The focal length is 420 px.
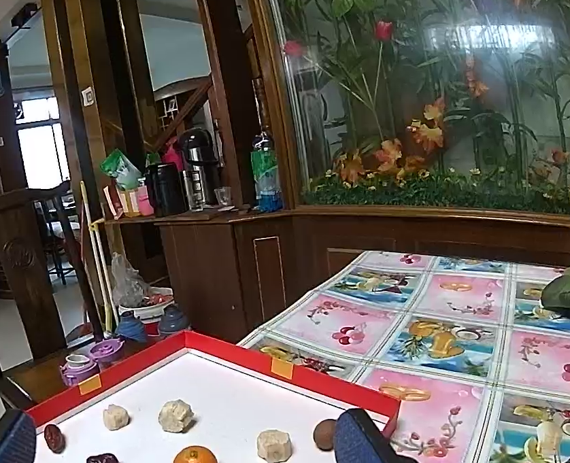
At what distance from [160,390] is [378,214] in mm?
1200

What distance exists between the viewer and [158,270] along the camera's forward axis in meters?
2.20

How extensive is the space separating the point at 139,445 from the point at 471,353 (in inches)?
14.45

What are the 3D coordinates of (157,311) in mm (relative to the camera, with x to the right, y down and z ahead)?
(-582, 366, 1834)

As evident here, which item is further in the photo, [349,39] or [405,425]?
[349,39]

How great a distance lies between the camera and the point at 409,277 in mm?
686

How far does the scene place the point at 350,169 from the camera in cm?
159.0

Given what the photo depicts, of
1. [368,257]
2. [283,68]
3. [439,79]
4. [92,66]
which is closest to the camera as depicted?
[368,257]

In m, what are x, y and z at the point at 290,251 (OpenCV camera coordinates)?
(0.023, 0.082, 1.704)

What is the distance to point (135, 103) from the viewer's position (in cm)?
222.1

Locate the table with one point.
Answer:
(562, 397)

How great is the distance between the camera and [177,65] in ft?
16.05

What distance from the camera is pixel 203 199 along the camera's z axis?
1.98 meters

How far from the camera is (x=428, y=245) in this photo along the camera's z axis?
1415mm

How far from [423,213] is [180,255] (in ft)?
3.46

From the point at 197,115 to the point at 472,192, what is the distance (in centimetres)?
151.4

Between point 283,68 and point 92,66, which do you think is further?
point 92,66

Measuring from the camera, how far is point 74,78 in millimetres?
2075
